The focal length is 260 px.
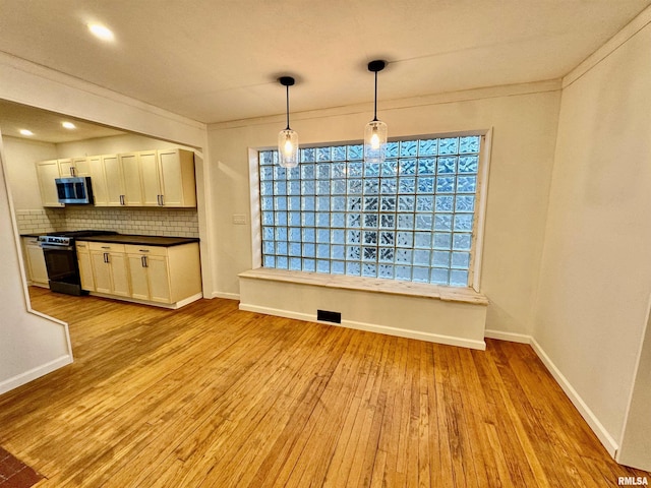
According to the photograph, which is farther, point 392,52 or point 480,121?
point 480,121

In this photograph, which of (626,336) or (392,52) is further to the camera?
(392,52)

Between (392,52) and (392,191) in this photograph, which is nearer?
(392,52)

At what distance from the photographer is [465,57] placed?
193 centimetres

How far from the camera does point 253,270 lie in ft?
11.7

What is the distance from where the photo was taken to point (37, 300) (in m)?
3.76

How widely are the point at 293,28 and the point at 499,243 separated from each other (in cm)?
257

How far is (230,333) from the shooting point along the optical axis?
2.83 metres

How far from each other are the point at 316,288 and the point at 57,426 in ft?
7.33

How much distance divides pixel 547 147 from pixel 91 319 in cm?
528

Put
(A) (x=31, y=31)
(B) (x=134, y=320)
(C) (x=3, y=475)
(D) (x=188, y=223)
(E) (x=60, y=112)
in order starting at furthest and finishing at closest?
(D) (x=188, y=223), (B) (x=134, y=320), (E) (x=60, y=112), (A) (x=31, y=31), (C) (x=3, y=475)

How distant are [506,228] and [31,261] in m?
6.89

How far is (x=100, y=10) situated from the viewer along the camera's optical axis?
1434mm

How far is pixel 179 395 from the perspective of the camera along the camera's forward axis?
1911mm

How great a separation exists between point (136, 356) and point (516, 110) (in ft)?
13.8

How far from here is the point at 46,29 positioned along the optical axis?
160 cm

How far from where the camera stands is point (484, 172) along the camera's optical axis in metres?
2.60

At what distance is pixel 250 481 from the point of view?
4.31 feet

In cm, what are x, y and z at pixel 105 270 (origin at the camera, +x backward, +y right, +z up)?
(-373, -318, -39)

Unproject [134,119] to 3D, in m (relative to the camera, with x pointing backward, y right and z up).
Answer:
(-2.71, -2.00, 1.31)

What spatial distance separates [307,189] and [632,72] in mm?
2753

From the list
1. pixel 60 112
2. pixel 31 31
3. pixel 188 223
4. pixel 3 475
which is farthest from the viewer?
pixel 188 223

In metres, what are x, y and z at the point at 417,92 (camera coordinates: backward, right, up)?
(-2.54, 0.90, 1.49)
